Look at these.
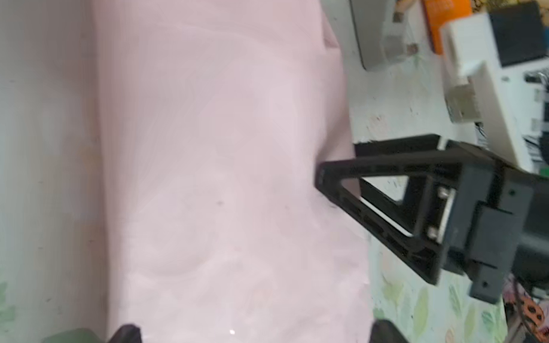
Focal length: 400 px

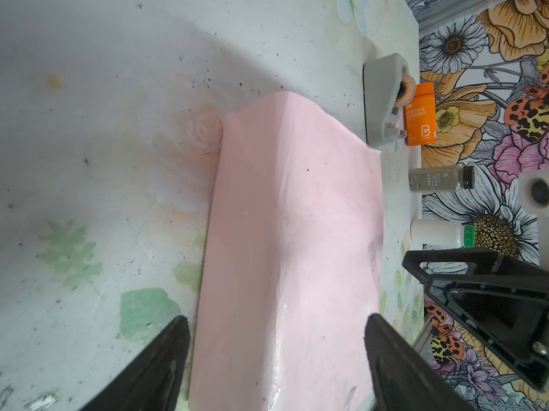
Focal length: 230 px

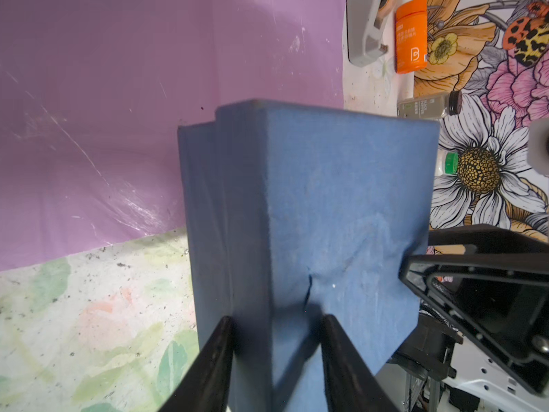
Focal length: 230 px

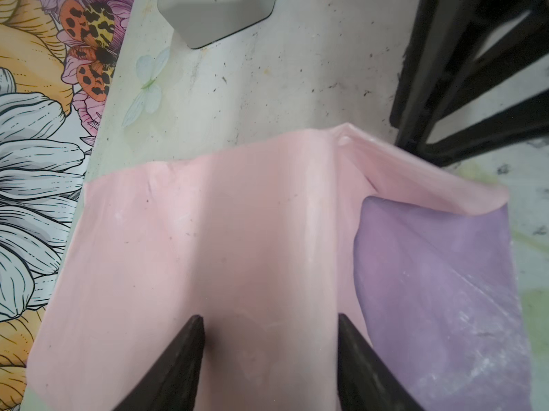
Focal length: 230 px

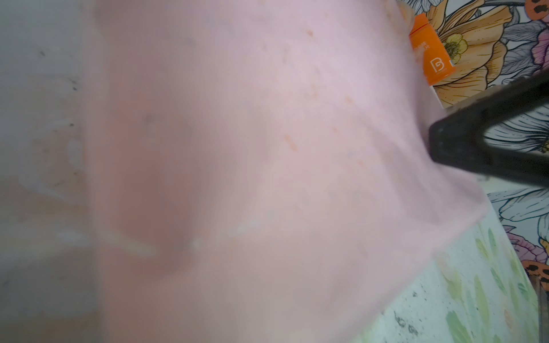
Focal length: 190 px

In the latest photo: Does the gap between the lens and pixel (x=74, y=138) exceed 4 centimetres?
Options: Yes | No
Yes
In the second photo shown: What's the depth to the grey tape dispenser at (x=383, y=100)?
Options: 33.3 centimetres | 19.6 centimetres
33.3 centimetres
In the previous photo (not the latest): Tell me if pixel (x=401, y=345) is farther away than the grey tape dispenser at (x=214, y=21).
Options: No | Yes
No
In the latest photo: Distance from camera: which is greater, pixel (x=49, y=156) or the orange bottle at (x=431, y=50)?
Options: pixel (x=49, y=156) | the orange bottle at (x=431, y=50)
the orange bottle at (x=431, y=50)
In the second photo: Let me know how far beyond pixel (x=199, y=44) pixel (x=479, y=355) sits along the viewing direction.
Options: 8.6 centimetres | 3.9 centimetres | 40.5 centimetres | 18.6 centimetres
40.5 centimetres
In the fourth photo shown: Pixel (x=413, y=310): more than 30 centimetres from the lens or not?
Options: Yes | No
No
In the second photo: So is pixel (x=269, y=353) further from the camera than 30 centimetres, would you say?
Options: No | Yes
No
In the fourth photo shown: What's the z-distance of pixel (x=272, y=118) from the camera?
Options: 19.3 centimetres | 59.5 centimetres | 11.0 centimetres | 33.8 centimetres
19.3 centimetres
